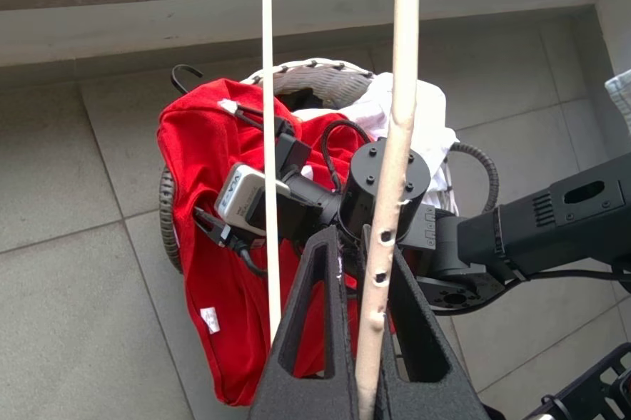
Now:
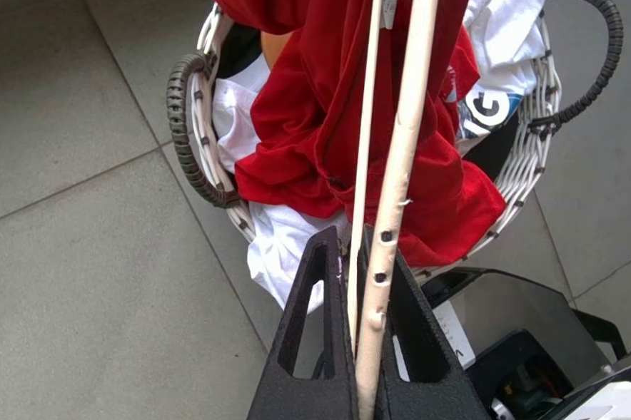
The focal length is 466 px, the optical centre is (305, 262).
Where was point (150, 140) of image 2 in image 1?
[115, 212]
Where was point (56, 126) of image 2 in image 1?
[29, 189]
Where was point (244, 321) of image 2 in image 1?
[177, 388]
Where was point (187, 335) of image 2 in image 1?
[119, 397]
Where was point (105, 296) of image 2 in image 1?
[45, 350]
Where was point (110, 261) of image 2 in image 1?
[57, 317]
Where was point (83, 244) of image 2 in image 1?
[34, 298]
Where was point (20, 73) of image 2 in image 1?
[6, 139]
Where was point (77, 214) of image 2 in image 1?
[33, 270]
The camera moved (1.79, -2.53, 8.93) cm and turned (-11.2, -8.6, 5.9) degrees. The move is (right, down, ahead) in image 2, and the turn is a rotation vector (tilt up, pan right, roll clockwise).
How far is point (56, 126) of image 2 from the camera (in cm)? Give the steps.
Match in image 1: (29, 189)
Lens distortion: small
With the camera's turn undone = (29, 189) rotated by (11.2, 8.6, -5.9) degrees = (97, 126)
Shift in x = 97 − 56 = 41 px
Pixels from centre = 97 − 305 = -208 px
Depth = (focal length × move right − pixels from centre × move ahead) ÷ shift = (466 × 1.79 − (-208) × 8.93) ÷ 41 = (834.14 − (-1857.44)) ÷ 41 = 2691.58 ÷ 41 = 65.6 cm
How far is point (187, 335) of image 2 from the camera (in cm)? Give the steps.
Match in image 1: (119, 397)
Lens distortion: small
With the camera's turn undone = (119, 397) rotated by (11.2, 8.6, -5.9) degrees = (210, 312)
Shift in x = 210 − 187 = 23 px
Pixels from centre = 210 − 305 = -95 px
Depth = (focal length × move right − pixels from centre × move ahead) ÷ shift = (466 × 1.79 − (-95) × 8.93) ÷ 23 = (834.14 − (-848.35)) ÷ 23 = 1682.49 ÷ 23 = 73.2 cm
